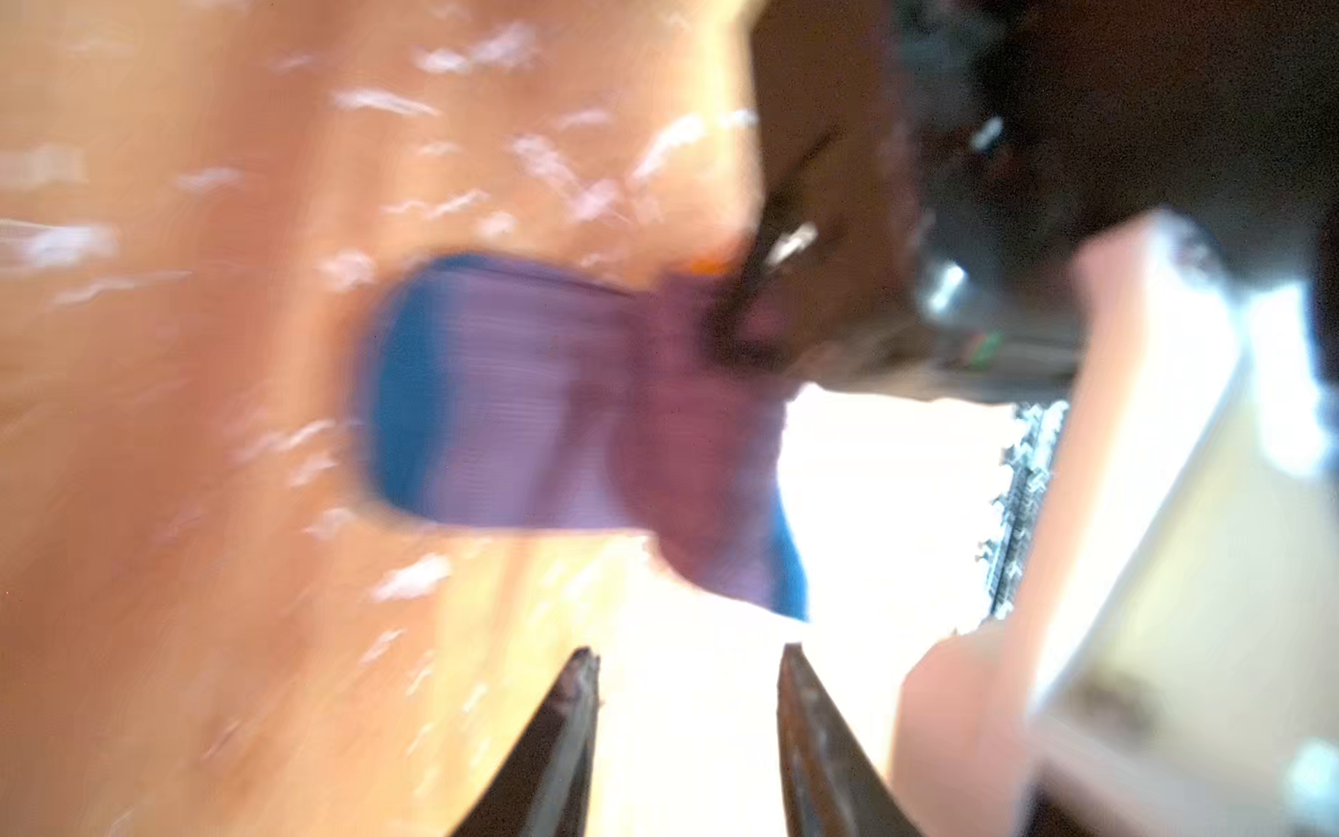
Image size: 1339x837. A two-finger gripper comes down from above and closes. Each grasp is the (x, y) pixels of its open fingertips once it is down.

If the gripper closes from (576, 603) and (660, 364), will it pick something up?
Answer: No

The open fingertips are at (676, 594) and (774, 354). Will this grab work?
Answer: Yes

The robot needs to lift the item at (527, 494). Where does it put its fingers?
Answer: [[614, 540], [794, 454]]

